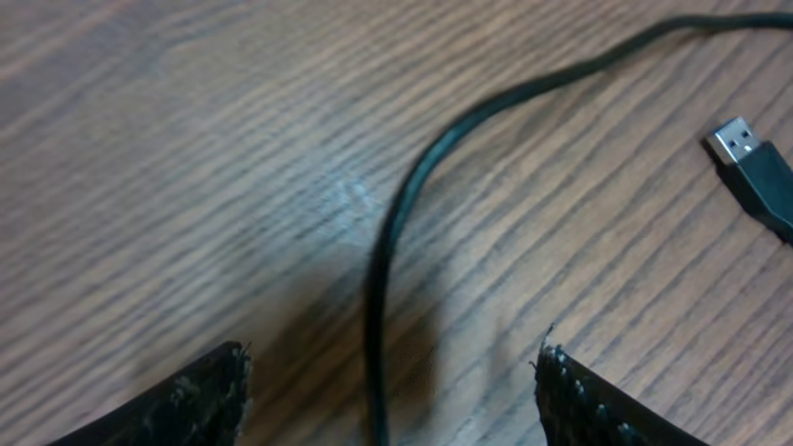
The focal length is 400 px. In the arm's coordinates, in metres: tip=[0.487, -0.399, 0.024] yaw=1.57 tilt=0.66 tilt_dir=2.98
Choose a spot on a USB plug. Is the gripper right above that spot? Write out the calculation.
USB plug: at (752, 169)
Where the gripper would land: (383, 352)
Error right in the image ≈ 0.125 m
Error up in the image ≈ 0.061 m
Image right, in the arm's axes = (cos(yaw), sin(yaw)) = (cos(1.57), sin(1.57)) = (0.001, 1.000)
Image up, in the arm's axes = (-sin(yaw), cos(yaw)) = (-1.000, 0.001)
Move = error right · image right + error up · image up = 0.125 · (0.001, 1.000) + 0.061 · (-1.000, 0.001) = (-0.061, 0.125) m
Goal = tip + move = (0.487, -0.399) + (-0.061, 0.125) = (0.426, -0.274) m
Length of the move = √((-0.061)² + 0.125²) = 0.139 m
Lined up (within 0.02 m)? 0.139 ≥ 0.02, so no
